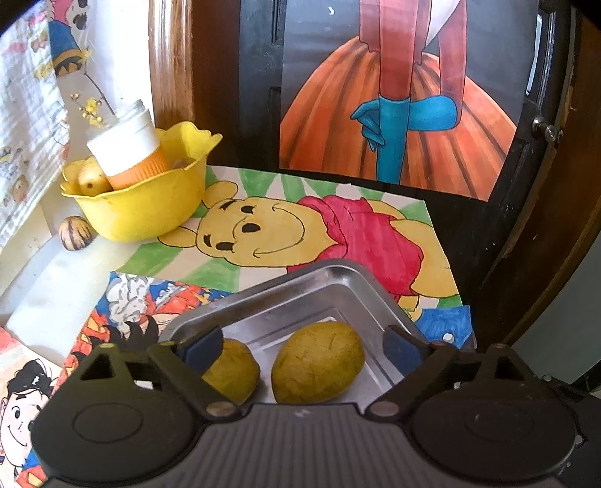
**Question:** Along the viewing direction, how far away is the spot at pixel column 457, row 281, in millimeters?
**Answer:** 883 mm

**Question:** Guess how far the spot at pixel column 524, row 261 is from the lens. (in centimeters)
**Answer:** 62.8 cm

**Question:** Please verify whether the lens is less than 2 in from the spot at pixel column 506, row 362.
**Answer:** No

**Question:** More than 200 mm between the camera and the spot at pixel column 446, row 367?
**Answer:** No

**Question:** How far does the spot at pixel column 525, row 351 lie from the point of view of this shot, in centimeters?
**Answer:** 56.1 cm

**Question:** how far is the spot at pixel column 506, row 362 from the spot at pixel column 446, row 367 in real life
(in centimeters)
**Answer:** 2.3 cm

